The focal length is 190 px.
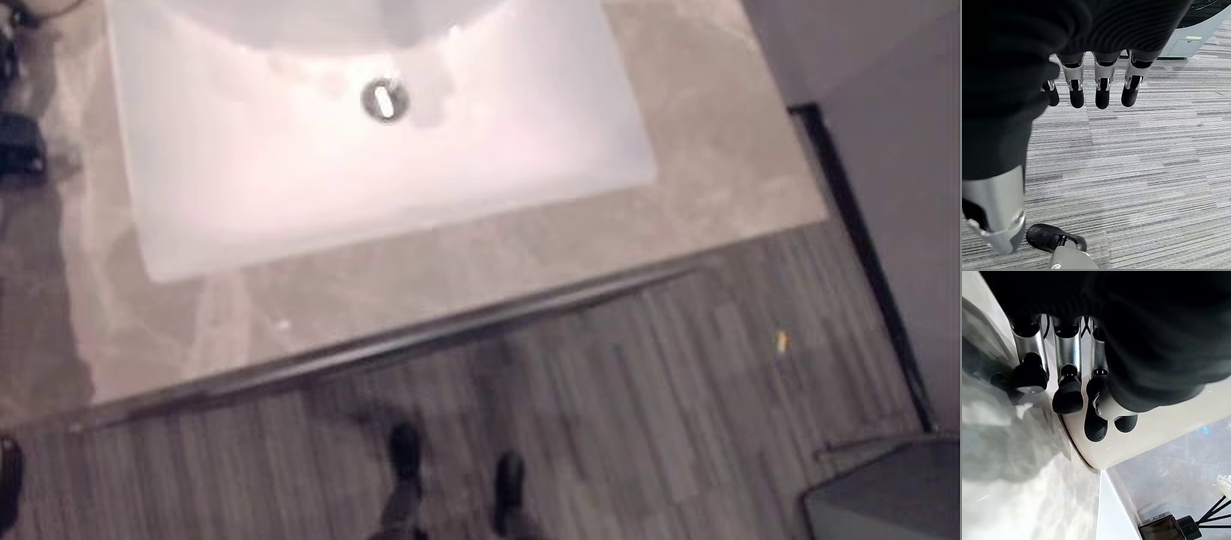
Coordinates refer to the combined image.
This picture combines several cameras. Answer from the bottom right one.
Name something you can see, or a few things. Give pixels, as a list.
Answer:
- dark bottle (1164, 535)

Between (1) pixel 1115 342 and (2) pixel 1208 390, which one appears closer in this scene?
(1) pixel 1115 342

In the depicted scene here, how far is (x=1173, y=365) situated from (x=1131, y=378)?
0.02 metres

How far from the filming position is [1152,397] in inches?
2.83

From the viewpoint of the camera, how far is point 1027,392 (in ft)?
0.38

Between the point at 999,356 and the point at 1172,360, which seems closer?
the point at 1172,360

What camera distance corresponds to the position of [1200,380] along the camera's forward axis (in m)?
0.06

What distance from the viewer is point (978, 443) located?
0.196 ft

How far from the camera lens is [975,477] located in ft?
0.17

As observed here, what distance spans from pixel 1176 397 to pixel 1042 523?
0.07 metres

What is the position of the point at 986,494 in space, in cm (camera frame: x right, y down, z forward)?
(-3.2, 2.6, 5.3)

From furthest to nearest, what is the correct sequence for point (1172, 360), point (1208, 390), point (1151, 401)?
point (1208, 390) > point (1151, 401) > point (1172, 360)

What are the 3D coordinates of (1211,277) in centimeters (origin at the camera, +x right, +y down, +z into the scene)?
(2.2, -2.5, 3.8)

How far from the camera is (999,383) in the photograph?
93 millimetres

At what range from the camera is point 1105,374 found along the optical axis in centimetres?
14.0

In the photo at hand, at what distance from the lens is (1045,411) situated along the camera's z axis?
137mm

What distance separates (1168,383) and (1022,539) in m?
0.07
